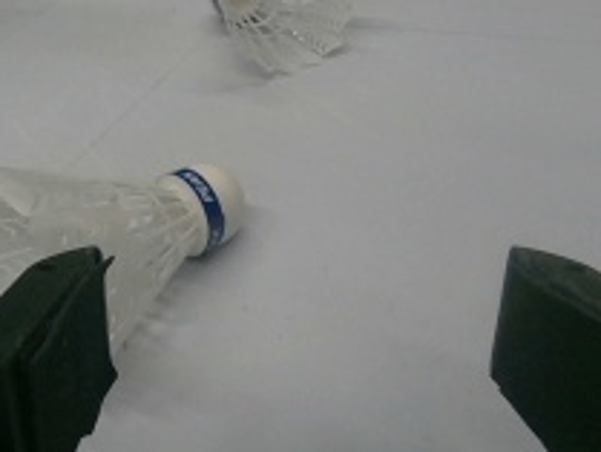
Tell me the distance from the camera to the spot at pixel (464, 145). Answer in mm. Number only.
225

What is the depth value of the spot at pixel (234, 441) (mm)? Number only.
144

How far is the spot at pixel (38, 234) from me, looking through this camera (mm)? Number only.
139

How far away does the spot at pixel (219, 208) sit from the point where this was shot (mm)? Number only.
181

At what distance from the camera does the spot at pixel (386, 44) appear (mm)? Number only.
285

